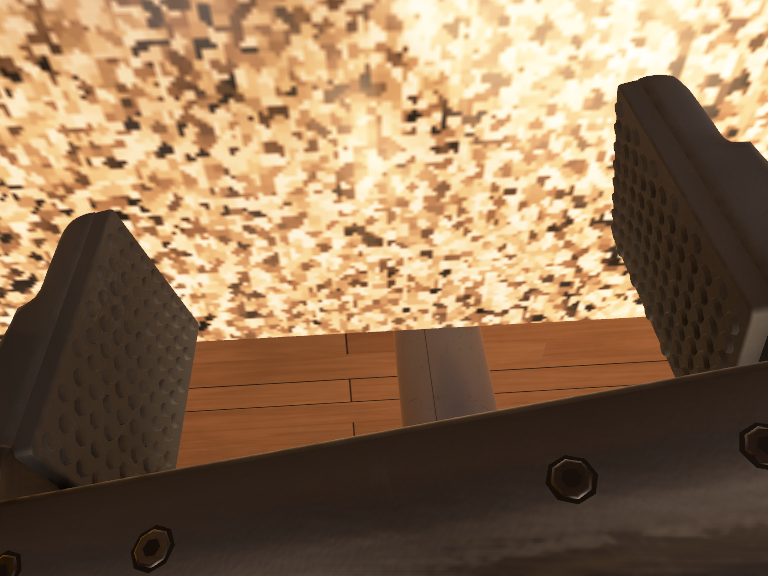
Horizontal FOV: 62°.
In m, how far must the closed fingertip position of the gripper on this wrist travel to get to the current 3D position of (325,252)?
0.130

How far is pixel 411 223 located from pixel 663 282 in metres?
0.151

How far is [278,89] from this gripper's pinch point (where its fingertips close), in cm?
9.4

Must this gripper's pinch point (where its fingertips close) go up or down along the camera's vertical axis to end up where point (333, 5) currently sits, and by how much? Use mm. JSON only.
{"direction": "up", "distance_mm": 68}

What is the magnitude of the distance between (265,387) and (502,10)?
1.881 metres

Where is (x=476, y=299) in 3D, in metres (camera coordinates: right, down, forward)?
(0.041, 0.005, 0.287)

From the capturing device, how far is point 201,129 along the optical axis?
0.699 feet

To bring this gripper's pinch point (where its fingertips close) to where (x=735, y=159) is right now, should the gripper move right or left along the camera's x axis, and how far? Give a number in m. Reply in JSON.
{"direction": "right", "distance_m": 0.052}

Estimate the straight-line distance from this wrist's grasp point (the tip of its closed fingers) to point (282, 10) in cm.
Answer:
9.1

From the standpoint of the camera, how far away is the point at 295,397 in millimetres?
2037

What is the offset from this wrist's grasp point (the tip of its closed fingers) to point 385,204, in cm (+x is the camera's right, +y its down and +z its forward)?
(0.2, -1.8, 11.1)

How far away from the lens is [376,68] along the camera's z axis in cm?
20.1

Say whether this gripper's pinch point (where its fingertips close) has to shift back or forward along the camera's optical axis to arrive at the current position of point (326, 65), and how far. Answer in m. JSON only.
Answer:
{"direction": "forward", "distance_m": 0.068}

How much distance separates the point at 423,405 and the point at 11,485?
0.996 metres

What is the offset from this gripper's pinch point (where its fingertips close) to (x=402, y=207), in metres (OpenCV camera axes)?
(0.009, -0.017, 0.113)

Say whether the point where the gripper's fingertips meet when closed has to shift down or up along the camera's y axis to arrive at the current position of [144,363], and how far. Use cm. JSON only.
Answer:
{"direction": "down", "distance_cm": 2.8}

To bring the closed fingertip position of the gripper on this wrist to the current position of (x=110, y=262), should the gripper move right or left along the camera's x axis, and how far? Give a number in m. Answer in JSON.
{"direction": "left", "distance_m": 0.049}

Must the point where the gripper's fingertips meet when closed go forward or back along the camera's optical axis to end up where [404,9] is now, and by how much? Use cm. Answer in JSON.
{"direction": "forward", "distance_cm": 5.7}

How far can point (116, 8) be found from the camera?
18.2 centimetres

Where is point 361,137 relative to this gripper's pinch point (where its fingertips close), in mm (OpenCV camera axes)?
(-6, -38, 89)
